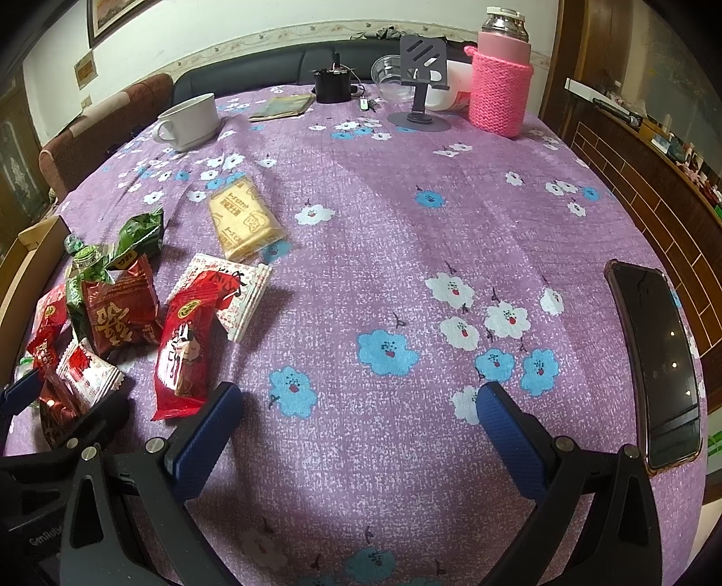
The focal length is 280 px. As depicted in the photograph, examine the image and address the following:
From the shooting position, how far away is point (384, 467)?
9.4 cm

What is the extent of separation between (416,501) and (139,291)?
16.2 cm

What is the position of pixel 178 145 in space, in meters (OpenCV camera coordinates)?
(-0.241, -0.211, 0.266)

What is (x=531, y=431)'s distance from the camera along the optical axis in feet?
0.22

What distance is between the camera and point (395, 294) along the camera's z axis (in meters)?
0.14

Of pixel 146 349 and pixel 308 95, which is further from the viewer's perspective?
pixel 308 95

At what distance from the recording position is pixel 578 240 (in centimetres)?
16.4

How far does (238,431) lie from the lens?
0.333ft

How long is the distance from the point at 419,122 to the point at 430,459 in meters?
0.35

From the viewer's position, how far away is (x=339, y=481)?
91 mm

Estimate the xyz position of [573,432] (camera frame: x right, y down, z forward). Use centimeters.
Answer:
(10.3, 6.3, 9.4)

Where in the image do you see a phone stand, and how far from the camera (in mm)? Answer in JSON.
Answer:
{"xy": [420, 85], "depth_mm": 258}

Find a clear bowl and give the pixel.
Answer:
(392,77)

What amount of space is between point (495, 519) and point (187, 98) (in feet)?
6.01

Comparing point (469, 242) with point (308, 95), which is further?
point (308, 95)

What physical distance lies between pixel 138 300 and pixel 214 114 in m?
0.31

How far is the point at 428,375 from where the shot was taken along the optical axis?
11.6 cm

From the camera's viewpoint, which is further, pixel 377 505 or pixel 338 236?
pixel 338 236

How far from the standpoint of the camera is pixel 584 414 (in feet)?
0.32
